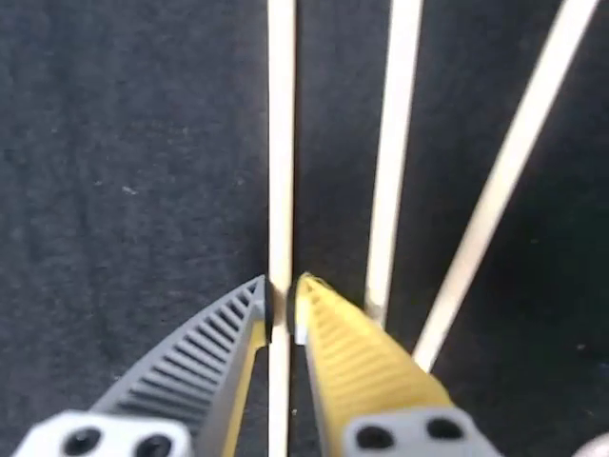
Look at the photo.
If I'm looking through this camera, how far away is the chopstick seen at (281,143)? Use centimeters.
Approximately 10.8 centimeters.

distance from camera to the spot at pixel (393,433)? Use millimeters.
Approximately 73 millimeters.

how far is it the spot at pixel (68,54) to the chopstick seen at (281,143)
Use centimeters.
Approximately 5.2 centimeters.

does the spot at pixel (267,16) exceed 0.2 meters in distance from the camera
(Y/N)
N.

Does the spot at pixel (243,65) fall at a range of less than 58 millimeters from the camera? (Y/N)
N.

